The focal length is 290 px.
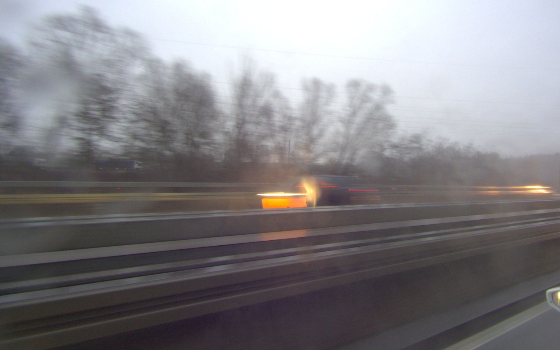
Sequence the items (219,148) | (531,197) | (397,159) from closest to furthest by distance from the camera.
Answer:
(531,197) → (219,148) → (397,159)

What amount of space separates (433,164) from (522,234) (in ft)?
80.6

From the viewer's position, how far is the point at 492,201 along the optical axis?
5129mm

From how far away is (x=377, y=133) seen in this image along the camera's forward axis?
3522 centimetres

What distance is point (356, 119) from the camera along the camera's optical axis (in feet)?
120

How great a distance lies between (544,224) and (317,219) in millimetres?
5574

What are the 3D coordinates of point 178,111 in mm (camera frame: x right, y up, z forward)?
(-6525, 3937, 18057)

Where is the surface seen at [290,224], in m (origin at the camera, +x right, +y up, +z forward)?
(0.09, -0.46, 2.93)

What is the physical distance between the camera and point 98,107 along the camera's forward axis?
27103 mm

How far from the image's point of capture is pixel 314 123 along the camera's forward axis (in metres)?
34.0

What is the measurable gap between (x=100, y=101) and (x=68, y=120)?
8.57 ft

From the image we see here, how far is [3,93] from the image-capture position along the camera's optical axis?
26634mm

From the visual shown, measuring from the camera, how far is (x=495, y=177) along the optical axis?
114ft

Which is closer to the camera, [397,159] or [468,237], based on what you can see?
[468,237]

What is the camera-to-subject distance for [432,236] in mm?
4228

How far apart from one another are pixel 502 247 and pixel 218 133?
54.9 feet

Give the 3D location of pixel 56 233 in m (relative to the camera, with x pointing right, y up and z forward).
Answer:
(-7.68, -1.85, 9.79)

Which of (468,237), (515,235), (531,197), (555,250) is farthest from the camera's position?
(531,197)

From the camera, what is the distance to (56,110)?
1093 inches

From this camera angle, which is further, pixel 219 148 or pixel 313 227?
pixel 219 148

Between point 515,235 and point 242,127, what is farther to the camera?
point 242,127

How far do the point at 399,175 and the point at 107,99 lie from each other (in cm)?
2517

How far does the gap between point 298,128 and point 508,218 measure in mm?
21387
